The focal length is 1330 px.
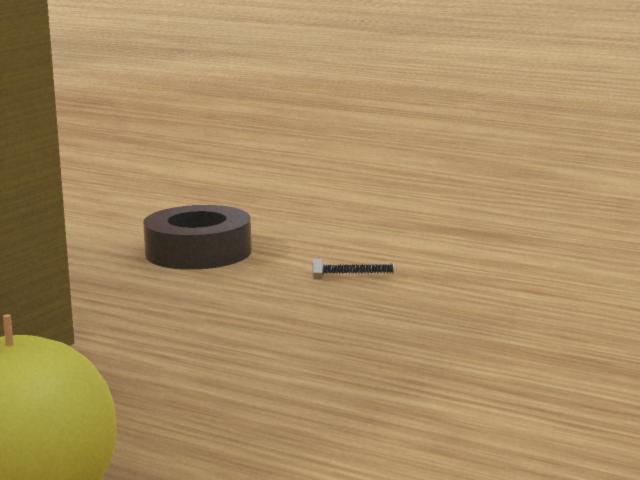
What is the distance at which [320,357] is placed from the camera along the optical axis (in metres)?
0.58

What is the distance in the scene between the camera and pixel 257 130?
1013 millimetres

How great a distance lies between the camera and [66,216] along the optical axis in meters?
0.80

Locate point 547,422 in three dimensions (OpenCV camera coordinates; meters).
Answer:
(0.087, 0.070, 0.509)

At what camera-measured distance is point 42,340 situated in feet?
1.44

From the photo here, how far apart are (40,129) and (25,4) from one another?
5.3cm

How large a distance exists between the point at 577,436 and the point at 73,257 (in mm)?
326

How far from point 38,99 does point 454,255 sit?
0.25 meters

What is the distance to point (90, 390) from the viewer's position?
16.90 inches

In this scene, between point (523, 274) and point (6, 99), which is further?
point (523, 274)

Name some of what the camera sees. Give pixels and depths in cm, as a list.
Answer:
- bolt [348,268]: 67.3 cm

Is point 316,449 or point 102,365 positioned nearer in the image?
point 316,449

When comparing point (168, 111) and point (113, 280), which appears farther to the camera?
point (168, 111)

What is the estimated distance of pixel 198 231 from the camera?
2.278ft

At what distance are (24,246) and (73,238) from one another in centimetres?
19.1

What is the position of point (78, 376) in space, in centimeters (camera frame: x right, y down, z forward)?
(-7.8, 4.4, 42.9)

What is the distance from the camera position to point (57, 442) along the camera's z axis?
1.360 ft

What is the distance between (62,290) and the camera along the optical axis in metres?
0.58
